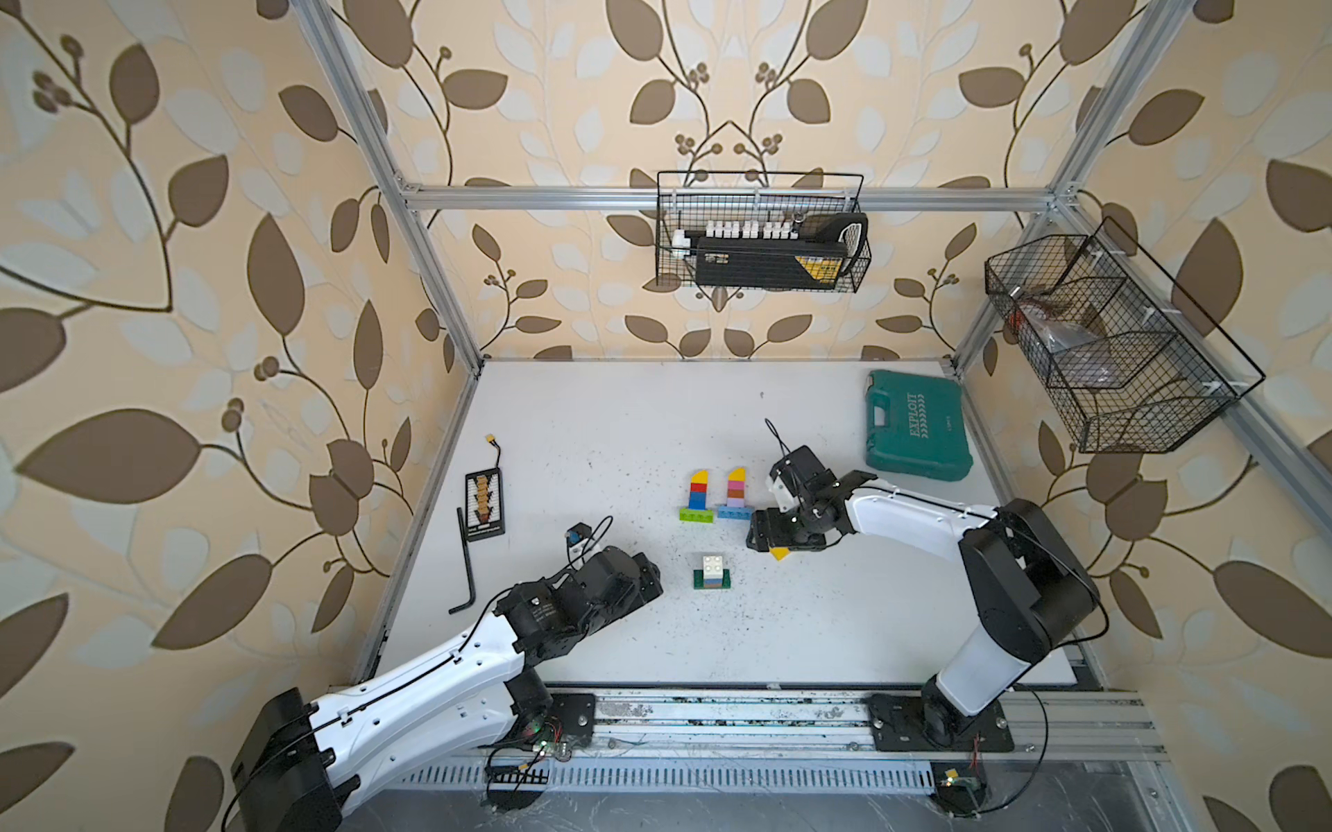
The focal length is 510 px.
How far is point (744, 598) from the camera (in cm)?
87.4
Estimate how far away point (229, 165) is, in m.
0.610
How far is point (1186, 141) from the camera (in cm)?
70.9
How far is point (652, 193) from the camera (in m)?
0.907
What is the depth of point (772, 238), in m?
0.847
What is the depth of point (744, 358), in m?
1.259
